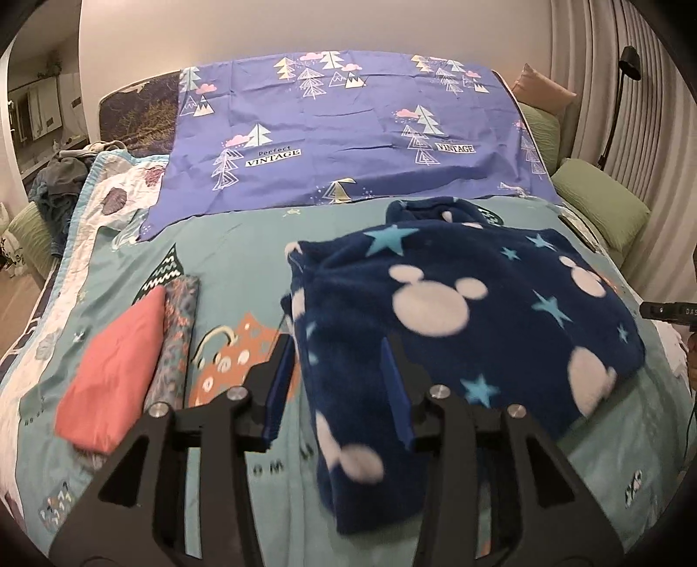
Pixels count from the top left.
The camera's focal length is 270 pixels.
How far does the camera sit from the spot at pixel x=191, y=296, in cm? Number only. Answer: 34.9
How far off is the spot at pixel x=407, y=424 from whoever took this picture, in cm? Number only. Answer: 6.8
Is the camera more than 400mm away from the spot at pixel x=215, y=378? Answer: No.
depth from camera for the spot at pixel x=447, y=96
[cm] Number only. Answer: 84.1
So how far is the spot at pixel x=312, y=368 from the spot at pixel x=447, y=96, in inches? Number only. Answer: 44.4
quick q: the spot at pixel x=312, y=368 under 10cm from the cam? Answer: No.
